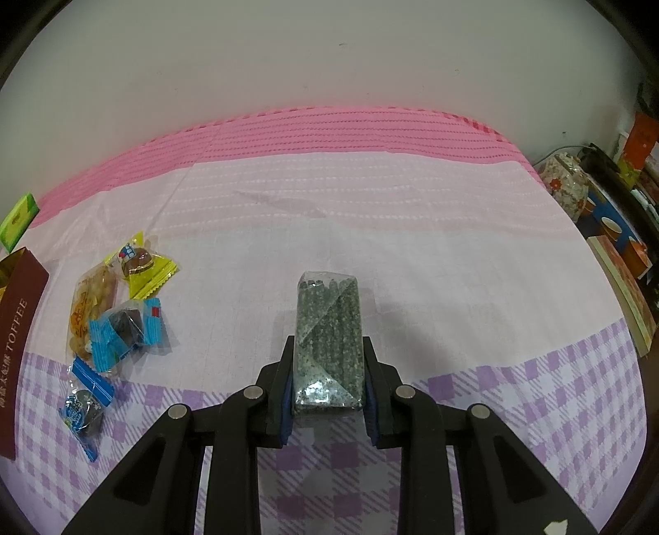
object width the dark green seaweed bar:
3 cm
